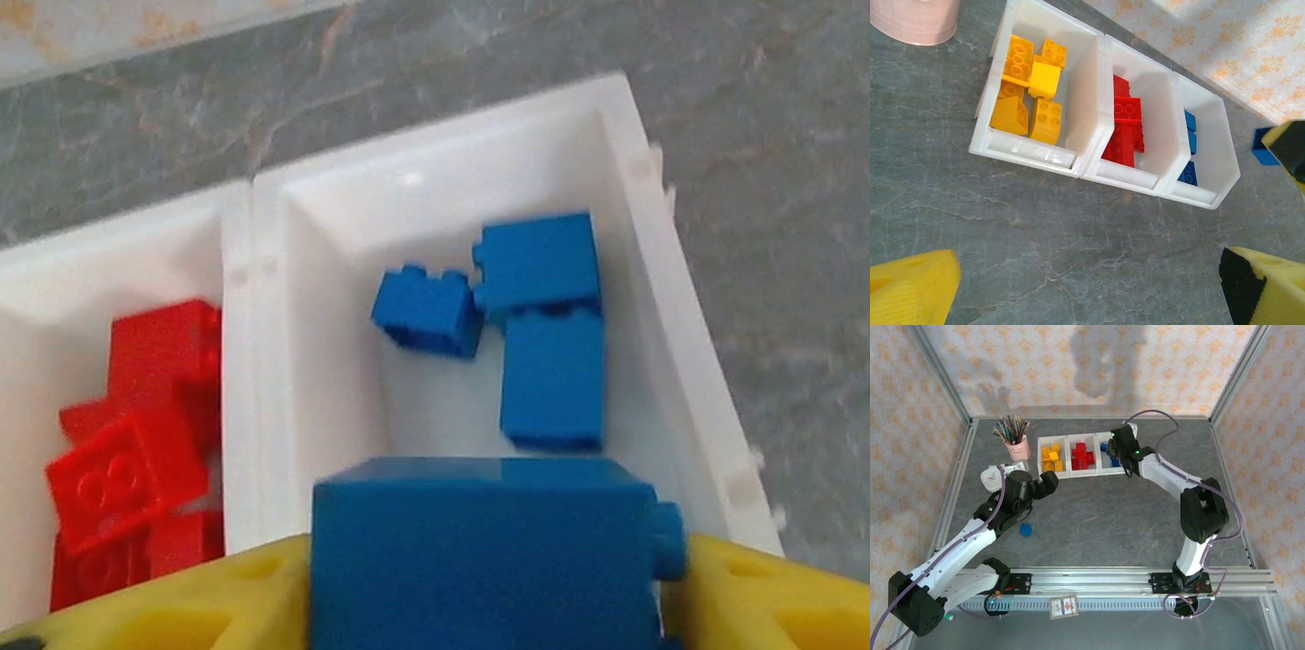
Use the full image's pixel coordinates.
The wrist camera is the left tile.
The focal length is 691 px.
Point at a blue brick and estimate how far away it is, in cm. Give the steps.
Pixel: (482, 579)
Edges: (310, 597), (656, 597)
Apparent size = 656 − 310 = 346 px
Real size ≈ 3.7 cm
Depth = focal length × real size ÷ apparent size = 691 × 3.7 ÷ 346 = 7.4 cm
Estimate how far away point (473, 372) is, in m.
0.26
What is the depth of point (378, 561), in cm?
7.3
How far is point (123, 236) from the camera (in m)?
0.22
